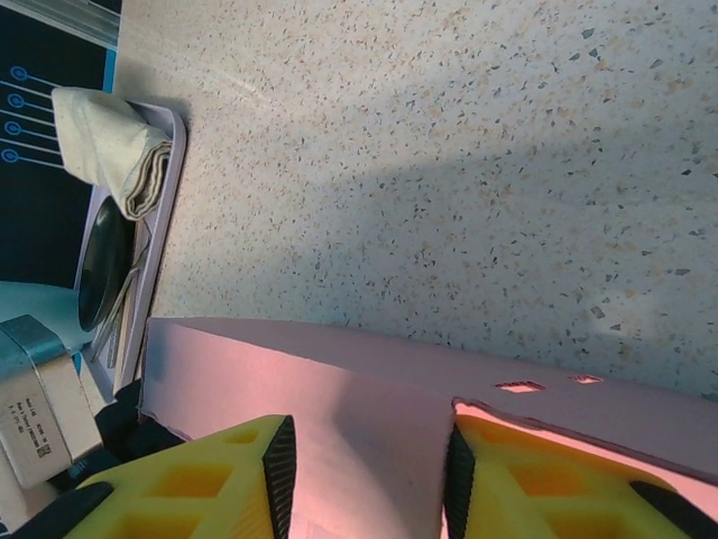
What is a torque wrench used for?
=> It is used to tighten a bolt or nut to a specific torque.
How far back from the lens is the paper box at [370, 383]?
=> 9.3 centimeters.
Which of the two, point [304, 380] or point [454, 436], is further from the camera?
=> Point [304, 380].
Could you work out the distance between point [424, 271] and the paper box at [370, 383]?
=> 12.1 centimeters.
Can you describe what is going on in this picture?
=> A gripper with yellow fingers is at the edge of a pink box-like object on a pale speckled surface. Off to the left is a light-coloured tray holding a folded cloth and a dark rounded item, with some equipment near the lower left corner.
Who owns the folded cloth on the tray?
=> I can't tell from the photo who owns the cloth.
Check whether point [226, 432] lies at a greater depth than point [6, 249].
=> No.
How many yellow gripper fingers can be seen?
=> There are two yellow gripper fingers.
